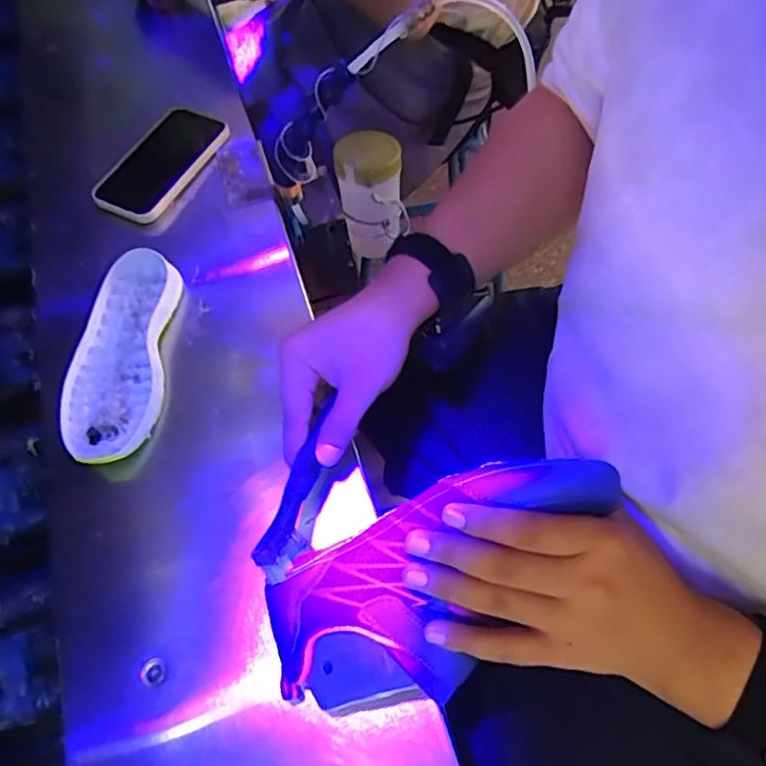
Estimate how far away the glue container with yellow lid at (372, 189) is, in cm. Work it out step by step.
Edges: (365, 130), (373, 260)
Physical span ≈ 15.4 cm
Span in the image = sqrt((373 - 365)^2 + (260 - 130)^2) = 130 px
Focal length ≈ 590 px
Distance from the camera = focal length * physical span / span in the image = 590 * 15.4 / 130 = 69.9 cm
